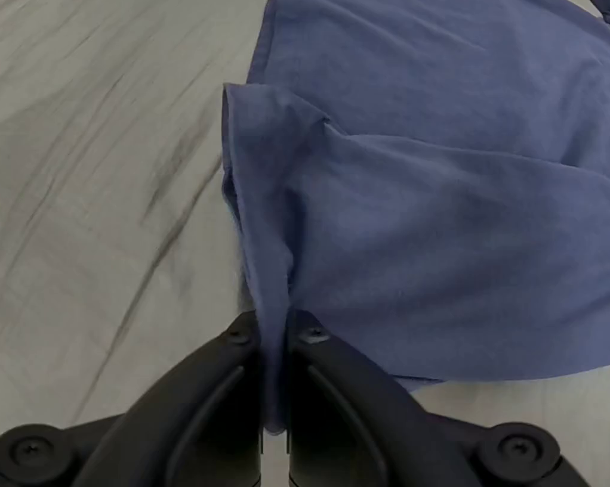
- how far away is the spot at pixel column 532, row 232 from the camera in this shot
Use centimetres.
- 16.4 cm.
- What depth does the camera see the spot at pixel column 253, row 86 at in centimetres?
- 16.2 cm.
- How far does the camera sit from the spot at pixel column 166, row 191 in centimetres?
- 15.1 cm.
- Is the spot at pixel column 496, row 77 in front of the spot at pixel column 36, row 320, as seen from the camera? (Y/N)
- N.
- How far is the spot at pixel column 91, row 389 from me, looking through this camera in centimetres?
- 12.5 cm.
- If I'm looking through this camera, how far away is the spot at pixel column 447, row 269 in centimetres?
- 15.6 cm.
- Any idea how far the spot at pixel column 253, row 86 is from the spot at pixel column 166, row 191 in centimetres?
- 7.1 cm.
